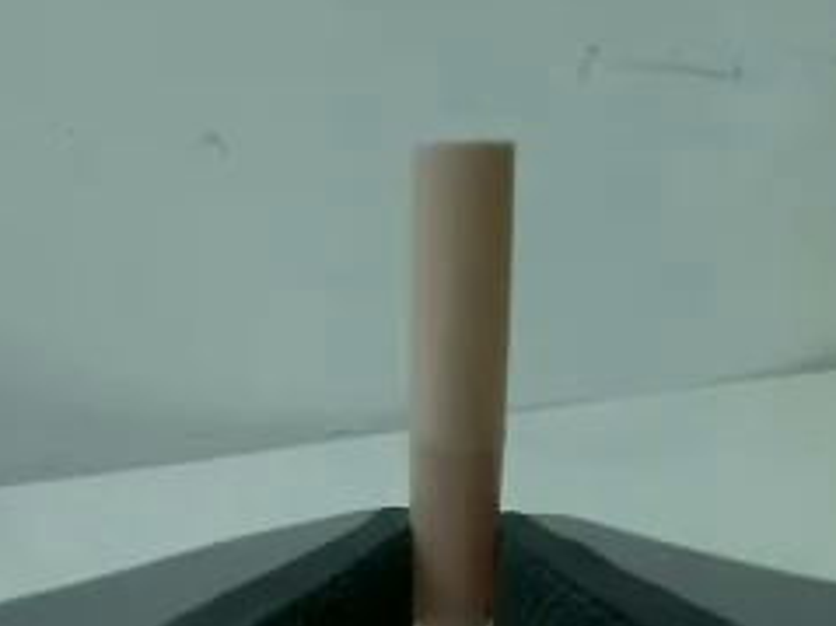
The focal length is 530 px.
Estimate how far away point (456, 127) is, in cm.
21.3
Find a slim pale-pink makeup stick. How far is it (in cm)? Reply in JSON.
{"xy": [463, 183], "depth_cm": 8.5}
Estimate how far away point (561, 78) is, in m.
0.218
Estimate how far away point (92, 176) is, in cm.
19.1
